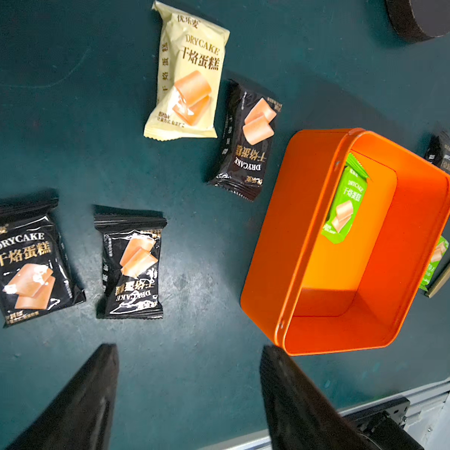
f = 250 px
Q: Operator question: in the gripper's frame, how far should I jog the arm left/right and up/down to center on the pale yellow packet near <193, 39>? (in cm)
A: right: 0.1 cm; up: 11.1 cm
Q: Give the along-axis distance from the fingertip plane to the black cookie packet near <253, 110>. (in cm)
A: 14.5 cm
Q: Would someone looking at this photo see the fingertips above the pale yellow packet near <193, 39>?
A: no
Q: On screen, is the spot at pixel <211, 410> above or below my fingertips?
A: below
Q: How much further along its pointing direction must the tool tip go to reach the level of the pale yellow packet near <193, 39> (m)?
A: 0.130 m
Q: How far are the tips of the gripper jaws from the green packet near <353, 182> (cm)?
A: 24.1 cm
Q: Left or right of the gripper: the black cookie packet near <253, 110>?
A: right
